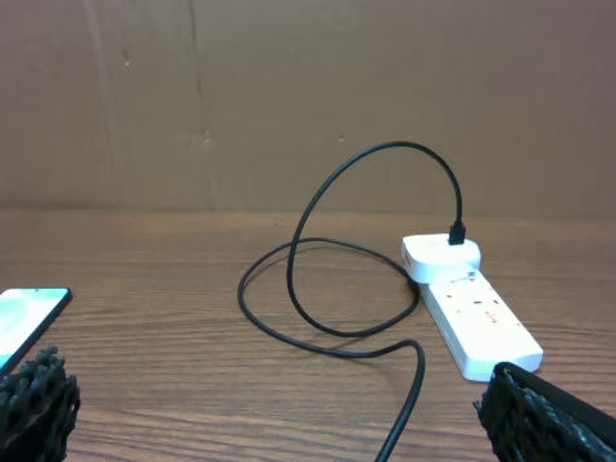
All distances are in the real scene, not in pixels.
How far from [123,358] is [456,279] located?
12.29 inches

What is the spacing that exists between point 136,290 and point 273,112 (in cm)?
29.3

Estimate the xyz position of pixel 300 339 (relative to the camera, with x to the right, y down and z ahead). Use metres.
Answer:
(-0.007, 0.097, 0.375)

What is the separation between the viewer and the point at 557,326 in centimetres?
38.9

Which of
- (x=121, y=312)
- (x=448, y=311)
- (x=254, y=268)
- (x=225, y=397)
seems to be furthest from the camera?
(x=254, y=268)

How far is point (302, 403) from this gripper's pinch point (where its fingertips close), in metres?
0.236

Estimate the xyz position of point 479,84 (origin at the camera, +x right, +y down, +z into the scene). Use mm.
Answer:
(216, -186, 536)

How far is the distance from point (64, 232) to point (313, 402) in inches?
17.80

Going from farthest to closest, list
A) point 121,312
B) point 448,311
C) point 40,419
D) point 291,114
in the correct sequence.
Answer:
point 291,114
point 121,312
point 448,311
point 40,419

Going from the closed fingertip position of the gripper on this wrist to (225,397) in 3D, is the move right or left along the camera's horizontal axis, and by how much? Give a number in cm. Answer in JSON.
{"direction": "left", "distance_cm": 5.9}

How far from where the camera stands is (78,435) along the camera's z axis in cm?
28.5

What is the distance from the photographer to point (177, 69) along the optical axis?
0.549 meters

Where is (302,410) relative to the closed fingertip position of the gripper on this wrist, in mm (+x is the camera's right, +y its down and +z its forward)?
(1, 97, 212)

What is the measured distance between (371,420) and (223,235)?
12.95 inches

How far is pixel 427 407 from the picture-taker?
30.8 cm

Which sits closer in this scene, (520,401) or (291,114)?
(520,401)

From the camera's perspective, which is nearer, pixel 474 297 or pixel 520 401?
pixel 520 401

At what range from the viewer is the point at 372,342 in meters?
0.371

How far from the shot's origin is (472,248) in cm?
40.9

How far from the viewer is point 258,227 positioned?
576mm

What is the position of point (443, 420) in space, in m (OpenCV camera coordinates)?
(0.095, 0.134, 0.300)

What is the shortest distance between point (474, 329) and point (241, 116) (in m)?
0.399

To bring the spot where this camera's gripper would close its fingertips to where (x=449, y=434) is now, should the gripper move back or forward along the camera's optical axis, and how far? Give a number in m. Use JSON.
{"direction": "forward", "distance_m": 0.194}

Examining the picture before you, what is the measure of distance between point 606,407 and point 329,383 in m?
0.199

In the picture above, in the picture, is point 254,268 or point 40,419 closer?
point 40,419

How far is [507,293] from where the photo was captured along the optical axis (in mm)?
435

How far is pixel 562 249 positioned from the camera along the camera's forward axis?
20.36 inches
